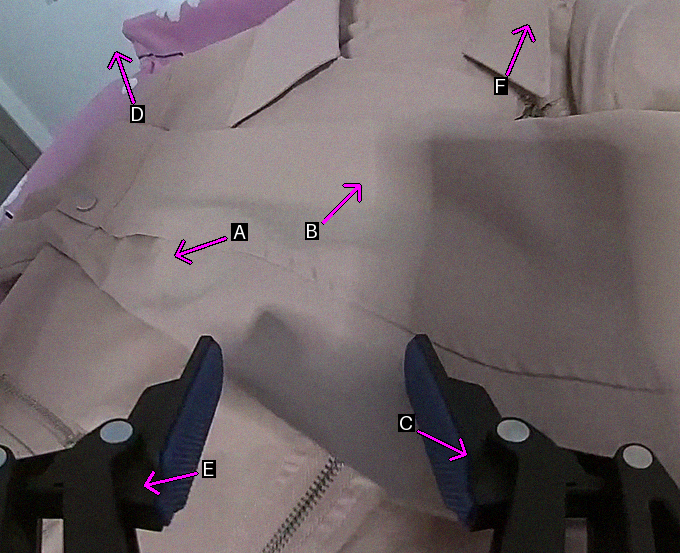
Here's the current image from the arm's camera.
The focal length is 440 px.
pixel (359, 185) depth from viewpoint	0.173m
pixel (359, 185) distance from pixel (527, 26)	0.109m
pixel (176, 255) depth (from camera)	0.195m
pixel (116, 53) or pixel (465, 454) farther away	pixel (116, 53)
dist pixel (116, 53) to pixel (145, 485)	0.707m
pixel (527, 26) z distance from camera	0.164m
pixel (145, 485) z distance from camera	0.067m
